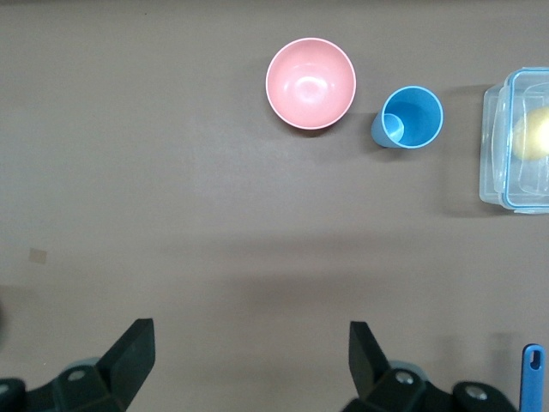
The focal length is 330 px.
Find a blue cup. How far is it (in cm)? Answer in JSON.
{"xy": [410, 118], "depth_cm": 51.8}
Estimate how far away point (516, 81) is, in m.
0.482
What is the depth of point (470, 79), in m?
0.541
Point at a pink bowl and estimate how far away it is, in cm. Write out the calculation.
Position in the image: (311, 79)
Edge pixels: (310, 38), (310, 129)
Span in pixels = 129 − 38 = 91 px
Physical span ≈ 13.4 cm
Depth = focal length × physical span ÷ span in pixels = 330 × 13.4 ÷ 91 = 48.6 cm
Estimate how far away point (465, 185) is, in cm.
55.2
